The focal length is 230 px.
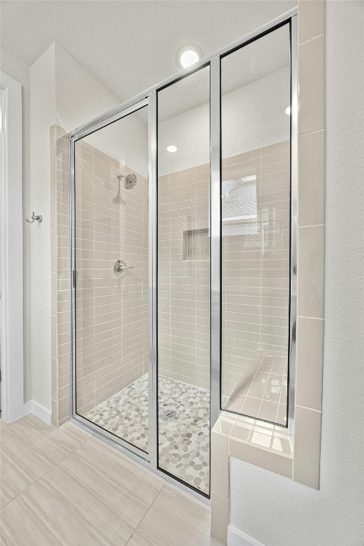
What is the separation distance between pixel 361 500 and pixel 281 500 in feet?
0.79

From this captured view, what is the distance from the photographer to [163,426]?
136cm

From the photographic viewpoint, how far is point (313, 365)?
2.30 ft

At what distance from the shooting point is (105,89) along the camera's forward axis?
192 cm

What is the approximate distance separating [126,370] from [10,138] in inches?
72.6

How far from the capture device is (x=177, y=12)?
1340mm

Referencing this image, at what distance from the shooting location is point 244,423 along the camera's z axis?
3.04 feet

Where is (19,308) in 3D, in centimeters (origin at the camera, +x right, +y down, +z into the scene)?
(-117, 26, 164)

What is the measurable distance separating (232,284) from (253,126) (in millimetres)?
943

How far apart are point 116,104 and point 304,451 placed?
104 inches

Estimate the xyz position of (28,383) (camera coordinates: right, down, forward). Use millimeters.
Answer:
(-1151, 827, 1707)

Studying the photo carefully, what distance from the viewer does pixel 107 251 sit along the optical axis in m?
1.73

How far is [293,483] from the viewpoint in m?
0.74

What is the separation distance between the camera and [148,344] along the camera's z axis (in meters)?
1.30

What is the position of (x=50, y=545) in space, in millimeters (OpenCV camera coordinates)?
(-512, 1058, 886)

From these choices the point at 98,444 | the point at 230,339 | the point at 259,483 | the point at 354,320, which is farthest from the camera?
the point at 98,444

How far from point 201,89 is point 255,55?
277mm

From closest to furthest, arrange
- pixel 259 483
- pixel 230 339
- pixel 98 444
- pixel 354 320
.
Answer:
1. pixel 354 320
2. pixel 259 483
3. pixel 230 339
4. pixel 98 444

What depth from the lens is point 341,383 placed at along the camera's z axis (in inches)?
26.2

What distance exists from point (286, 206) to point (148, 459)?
1468 mm

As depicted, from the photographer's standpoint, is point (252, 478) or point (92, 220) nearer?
point (252, 478)

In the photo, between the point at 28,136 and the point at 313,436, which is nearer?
the point at 313,436

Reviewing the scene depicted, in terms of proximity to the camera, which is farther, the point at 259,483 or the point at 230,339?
the point at 230,339
